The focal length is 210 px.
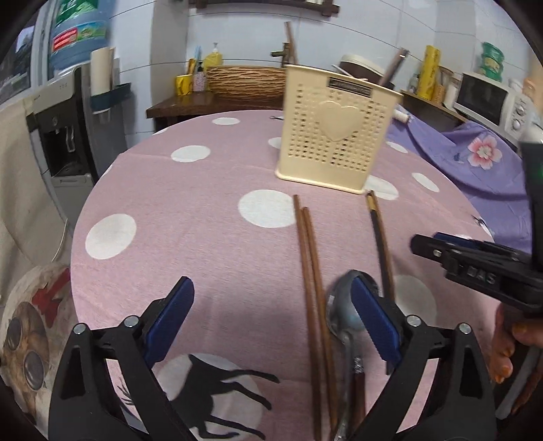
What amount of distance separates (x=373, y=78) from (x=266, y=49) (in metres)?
0.56

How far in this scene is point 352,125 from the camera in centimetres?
21.9

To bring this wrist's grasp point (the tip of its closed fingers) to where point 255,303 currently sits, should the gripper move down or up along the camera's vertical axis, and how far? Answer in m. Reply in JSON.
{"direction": "down", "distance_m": 0.031}

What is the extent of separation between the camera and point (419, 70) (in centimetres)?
81.4

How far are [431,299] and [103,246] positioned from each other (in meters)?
0.35

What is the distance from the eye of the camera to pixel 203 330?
0.13m

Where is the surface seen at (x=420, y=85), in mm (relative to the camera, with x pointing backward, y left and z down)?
(-777, -856, -761)

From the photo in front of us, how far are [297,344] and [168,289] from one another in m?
0.11

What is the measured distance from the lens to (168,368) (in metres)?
0.10

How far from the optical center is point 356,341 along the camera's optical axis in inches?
5.16

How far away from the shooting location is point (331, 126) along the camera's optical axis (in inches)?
8.88

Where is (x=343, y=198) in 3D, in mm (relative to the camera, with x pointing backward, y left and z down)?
(-271, -98, -28)

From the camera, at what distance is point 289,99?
0.701 feet

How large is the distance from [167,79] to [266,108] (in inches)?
20.82

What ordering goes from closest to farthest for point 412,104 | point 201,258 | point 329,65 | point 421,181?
point 201,258, point 421,181, point 329,65, point 412,104

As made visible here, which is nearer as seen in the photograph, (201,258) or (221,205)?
(201,258)

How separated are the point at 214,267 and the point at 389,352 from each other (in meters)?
0.15

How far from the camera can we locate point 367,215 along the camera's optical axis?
24.7 cm

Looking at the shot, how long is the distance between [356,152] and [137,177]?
31.4 centimetres

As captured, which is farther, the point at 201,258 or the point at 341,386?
the point at 201,258

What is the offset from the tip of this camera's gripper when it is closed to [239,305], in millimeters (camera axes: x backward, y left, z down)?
(-19, 24, 31)

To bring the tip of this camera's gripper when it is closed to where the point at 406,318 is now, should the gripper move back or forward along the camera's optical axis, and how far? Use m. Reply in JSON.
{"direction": "back", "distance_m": 0.064}

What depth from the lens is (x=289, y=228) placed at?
21.8 cm

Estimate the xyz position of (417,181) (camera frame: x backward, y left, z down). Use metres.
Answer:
(-0.352, -0.302, -0.077)

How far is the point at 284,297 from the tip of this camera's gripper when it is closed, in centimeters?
4.1

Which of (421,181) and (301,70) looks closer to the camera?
(301,70)

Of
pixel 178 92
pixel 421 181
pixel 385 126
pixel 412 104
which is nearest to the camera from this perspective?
pixel 385 126
